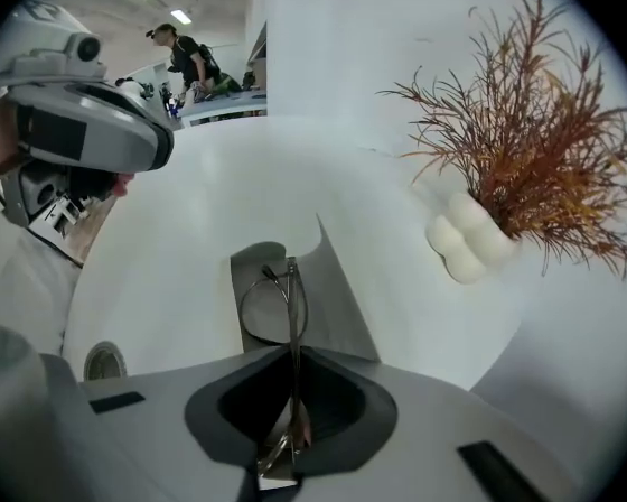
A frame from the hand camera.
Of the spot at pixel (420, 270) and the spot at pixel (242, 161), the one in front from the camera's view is the spot at pixel (420, 270).
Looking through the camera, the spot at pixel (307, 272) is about 6 inches away.
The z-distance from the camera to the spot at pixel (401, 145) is 13 inches.
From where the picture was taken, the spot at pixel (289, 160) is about 11 inches away.
